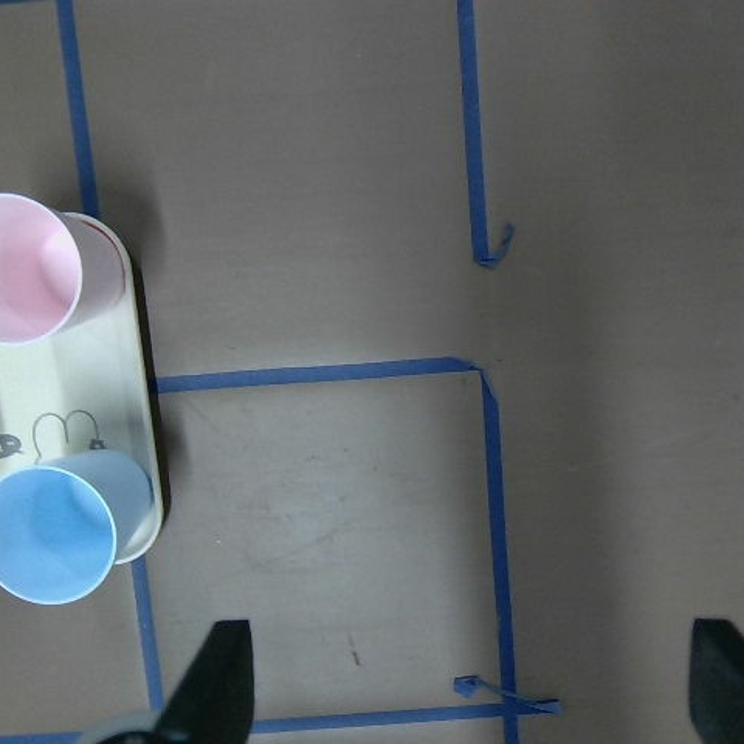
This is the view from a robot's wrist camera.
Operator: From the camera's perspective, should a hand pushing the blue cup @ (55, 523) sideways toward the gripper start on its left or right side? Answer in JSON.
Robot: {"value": "left"}
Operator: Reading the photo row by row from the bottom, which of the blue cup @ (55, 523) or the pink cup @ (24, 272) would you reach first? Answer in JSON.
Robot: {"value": "the blue cup"}
